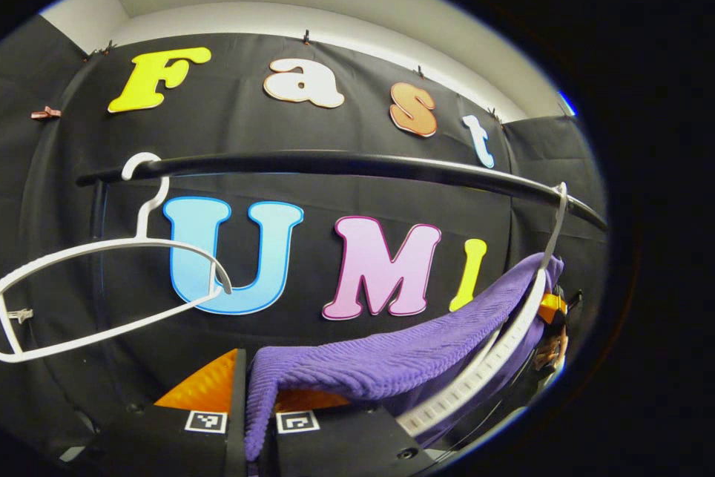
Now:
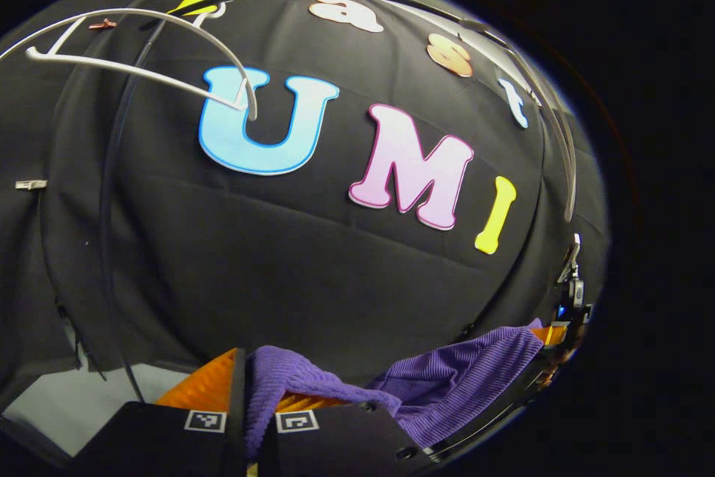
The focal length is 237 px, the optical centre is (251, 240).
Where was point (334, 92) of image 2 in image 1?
[298, 215]
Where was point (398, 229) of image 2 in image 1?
[373, 327]
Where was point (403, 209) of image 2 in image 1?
[376, 312]
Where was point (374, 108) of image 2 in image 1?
[340, 223]
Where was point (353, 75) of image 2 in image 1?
[316, 185]
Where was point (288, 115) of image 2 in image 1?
[256, 251]
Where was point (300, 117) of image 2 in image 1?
[267, 252]
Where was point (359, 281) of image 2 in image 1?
hidden
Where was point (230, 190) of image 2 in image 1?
[210, 327]
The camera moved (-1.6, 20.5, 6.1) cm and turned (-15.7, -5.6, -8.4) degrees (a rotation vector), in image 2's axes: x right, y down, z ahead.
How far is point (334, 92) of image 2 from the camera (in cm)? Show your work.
In image 1: (298, 215)
Lens distortion: too large to triangulate
Depth ≈ 43.2 cm
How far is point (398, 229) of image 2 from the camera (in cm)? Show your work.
In image 1: (373, 327)
Lens distortion: too large to triangulate
Depth ≈ 51.8 cm
